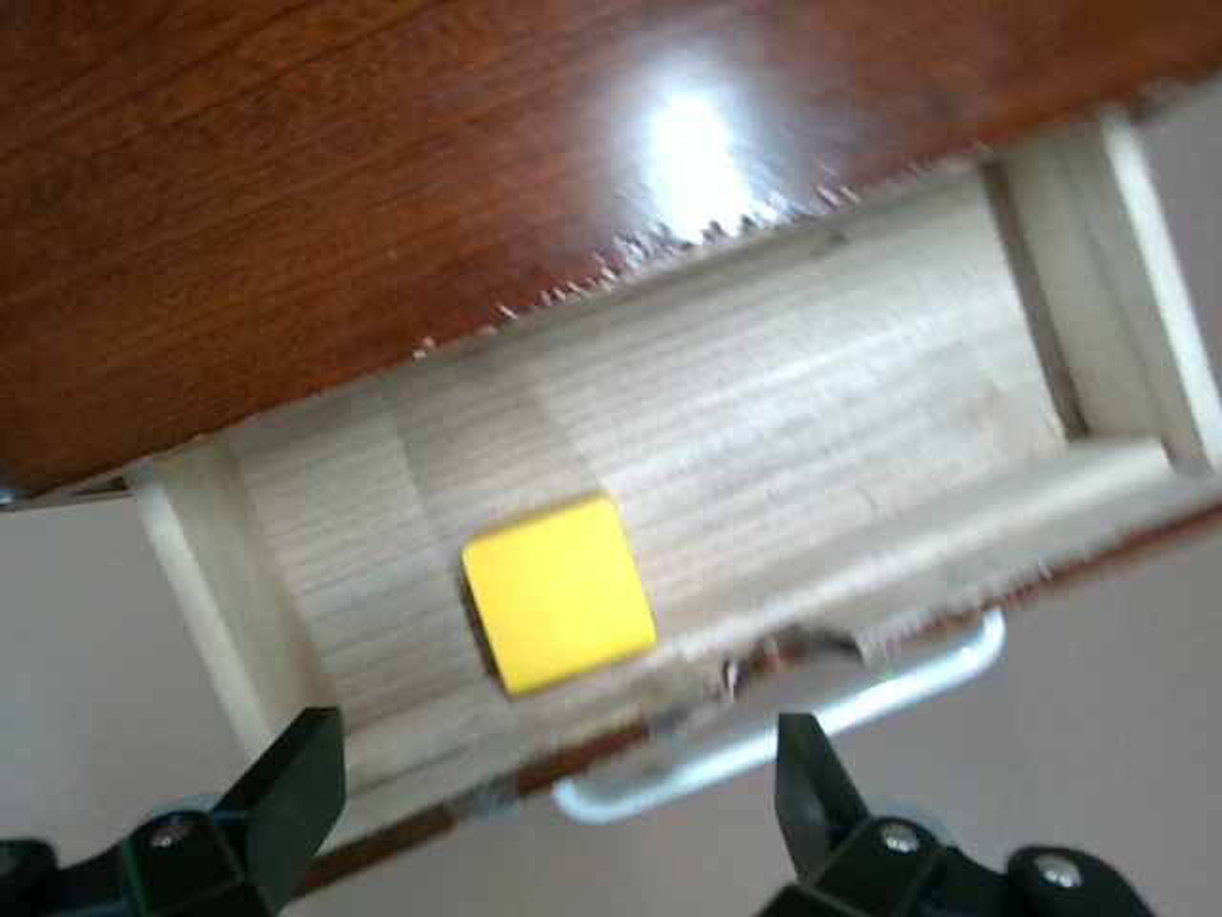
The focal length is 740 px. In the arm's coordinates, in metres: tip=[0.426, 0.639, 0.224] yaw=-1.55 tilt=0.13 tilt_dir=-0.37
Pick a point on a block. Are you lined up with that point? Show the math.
Block: at (554, 577)
Going straight down, the gripper lands at: (568, 659)
Gap right in the image ~ -0.004 m
Gap up in the image ~ 0.025 m
Image right, in the arm's axes = (cos(yaw), sin(yaw)) = (cos(-1.55), sin(-1.55)) = (0.021, -1.000)
Image up, in the arm's axes = (-sin(yaw), cos(yaw)) = (1.000, 0.021)
Move = gap right * image right + gap up * image up = -0.004 * (0.021, -1.000) + 0.025 * (1.000, 0.021) = (0.025, 0.005) m
New position = tip + move = (0.426, 0.639) + (0.025, 0.005) = (0.451, 0.644) m
Distance to move = sqrt(0.025**2 + 0.005**2) = 0.025 m
Lined up (within 0.02 m)? 0.025 >= 0.02, so no
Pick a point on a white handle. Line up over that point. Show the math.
White handle: at (621, 791)
Going straight down, the gripper lands at: (568, 659)
Gap right in the image ~ 0.016 m
Gap up in the image ~ -0.051 m
Image right, in the arm's axes = (cos(yaw), sin(yaw)) = (cos(-1.55), sin(-1.55)) = (0.021, -1.000)
Image up, in the arm's axes = (-sin(yaw), cos(yaw)) = (1.000, 0.021)
Move = gap right * image right + gap up * image up = 0.016 * (0.021, -1.000) + (-0.051) * (1.000, 0.021) = (-0.051, -0.017) m
New position = tip + move = (0.426, 0.639) + (-0.051, -0.017) = (0.375, 0.622) m
Distance to move = sqrt((-0.051)**2 + (-0.017)**2) = 0.054 m
Lined up to begin with (within 0.02 m)? 0.054 >= 0.02, so no
